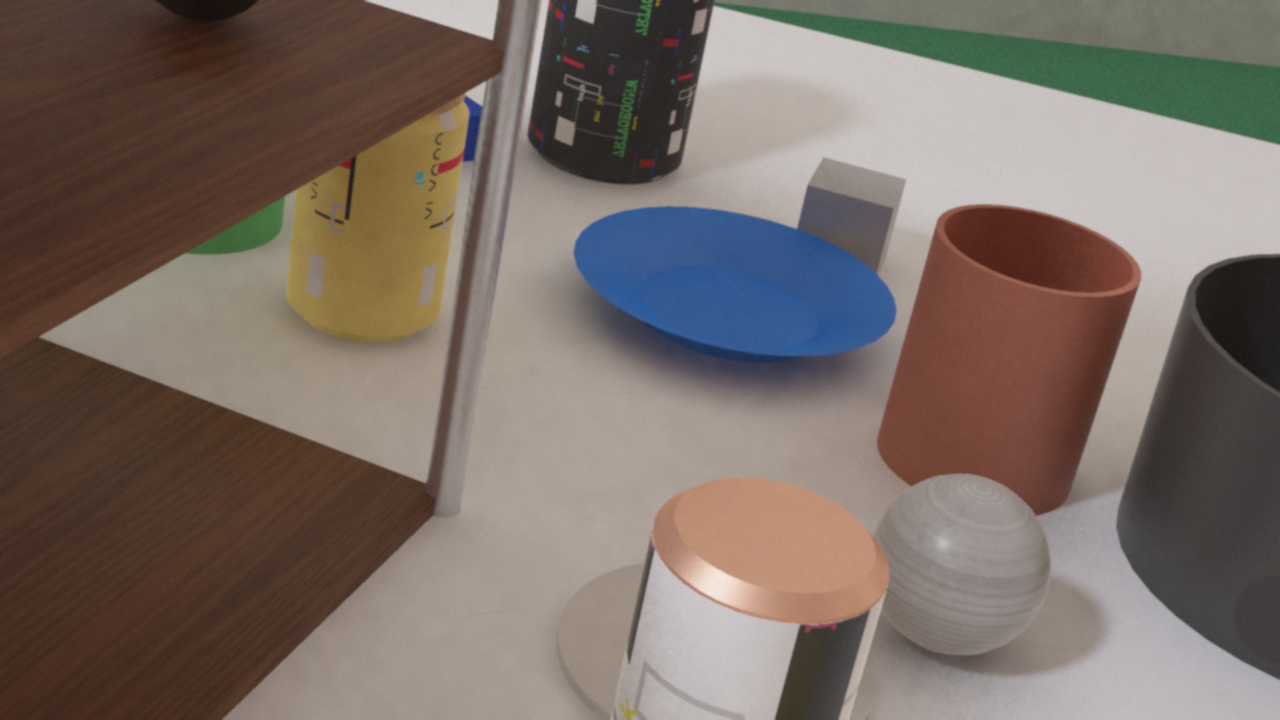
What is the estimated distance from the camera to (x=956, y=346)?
68.8cm

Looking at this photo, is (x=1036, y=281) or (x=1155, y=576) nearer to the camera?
(x=1155, y=576)

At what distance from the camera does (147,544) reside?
1.922 ft

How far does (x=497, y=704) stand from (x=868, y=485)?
20.7cm

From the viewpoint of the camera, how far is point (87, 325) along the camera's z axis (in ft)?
2.339

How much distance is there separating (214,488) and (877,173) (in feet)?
1.282

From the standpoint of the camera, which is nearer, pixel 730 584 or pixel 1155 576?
pixel 730 584

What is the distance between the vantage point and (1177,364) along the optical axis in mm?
672

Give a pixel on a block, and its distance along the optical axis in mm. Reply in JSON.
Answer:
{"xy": [852, 209], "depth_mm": 860}

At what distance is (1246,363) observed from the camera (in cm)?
75.3

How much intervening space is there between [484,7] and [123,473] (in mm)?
578

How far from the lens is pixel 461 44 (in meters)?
0.564

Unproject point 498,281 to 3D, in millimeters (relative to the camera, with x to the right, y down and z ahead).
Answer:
(-60, -34, 809)

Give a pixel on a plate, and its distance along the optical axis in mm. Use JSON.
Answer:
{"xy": [734, 283], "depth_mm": 841}

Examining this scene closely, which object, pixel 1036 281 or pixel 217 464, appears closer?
pixel 217 464

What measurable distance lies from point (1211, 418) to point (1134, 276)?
70 mm

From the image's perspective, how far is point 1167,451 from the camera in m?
0.672

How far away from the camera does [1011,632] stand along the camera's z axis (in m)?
0.602

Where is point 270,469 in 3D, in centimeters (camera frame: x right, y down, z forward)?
(-12.4, 3.7, 63.5)
